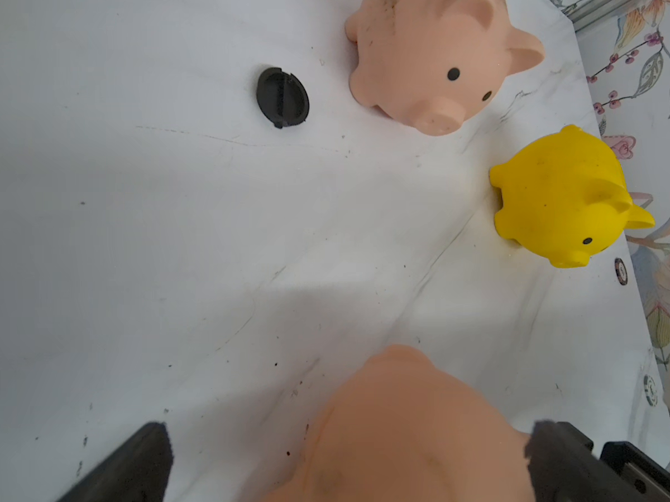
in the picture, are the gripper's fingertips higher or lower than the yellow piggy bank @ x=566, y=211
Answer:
lower
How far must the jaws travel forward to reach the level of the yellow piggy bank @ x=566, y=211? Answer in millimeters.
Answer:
roughly 224 mm
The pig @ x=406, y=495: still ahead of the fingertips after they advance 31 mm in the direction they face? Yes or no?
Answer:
no
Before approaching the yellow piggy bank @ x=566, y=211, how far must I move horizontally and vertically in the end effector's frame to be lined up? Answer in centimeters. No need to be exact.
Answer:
right by 18 cm, down by 4 cm
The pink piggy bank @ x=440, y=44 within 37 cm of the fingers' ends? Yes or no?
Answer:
yes
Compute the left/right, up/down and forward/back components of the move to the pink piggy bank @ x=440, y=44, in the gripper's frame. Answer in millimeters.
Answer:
right by 51 mm, up by 81 mm, forward by 178 mm
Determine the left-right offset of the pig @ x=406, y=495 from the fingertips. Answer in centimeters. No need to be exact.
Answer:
right by 2 cm
